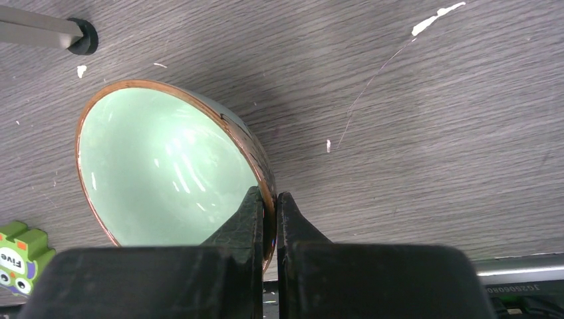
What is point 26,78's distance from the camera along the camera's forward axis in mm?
218

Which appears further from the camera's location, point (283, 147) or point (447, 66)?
point (283, 147)

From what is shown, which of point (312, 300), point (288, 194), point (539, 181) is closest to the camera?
point (312, 300)

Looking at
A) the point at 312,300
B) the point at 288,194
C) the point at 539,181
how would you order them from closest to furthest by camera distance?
the point at 312,300, the point at 288,194, the point at 539,181

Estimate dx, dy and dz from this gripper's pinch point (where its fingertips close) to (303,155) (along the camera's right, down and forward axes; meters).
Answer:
(0.019, -0.023, 0.039)

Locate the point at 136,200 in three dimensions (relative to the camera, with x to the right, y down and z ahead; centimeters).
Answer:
(-8.7, 2.3, 17.6)

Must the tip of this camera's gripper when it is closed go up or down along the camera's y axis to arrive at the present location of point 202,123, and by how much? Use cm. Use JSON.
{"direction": "up", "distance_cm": 3.9}

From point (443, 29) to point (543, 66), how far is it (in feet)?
0.174

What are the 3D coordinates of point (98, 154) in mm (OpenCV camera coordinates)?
(-100, -5, 159)

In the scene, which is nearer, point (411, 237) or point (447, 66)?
point (447, 66)

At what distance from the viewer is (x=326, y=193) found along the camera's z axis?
0.192 m

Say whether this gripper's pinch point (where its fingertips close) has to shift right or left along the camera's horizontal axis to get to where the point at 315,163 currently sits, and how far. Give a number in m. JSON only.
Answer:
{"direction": "right", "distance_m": 0.027}

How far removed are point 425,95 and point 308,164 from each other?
0.079m

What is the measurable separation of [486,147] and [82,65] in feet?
0.887

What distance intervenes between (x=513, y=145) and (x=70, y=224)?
1.110 ft

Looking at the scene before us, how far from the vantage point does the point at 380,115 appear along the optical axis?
0.558 ft

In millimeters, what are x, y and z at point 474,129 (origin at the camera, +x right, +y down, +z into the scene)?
(111, -19, 161)

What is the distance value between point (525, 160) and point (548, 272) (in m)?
0.075

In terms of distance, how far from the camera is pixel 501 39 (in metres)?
0.146

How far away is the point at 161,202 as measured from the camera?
181mm

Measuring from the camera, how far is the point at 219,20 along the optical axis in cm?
17.4

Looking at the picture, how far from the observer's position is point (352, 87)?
0.554 feet

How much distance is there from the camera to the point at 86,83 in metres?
0.208

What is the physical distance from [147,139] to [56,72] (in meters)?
0.113

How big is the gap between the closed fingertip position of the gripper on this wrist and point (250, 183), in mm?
16

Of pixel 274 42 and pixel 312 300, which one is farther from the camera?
pixel 274 42
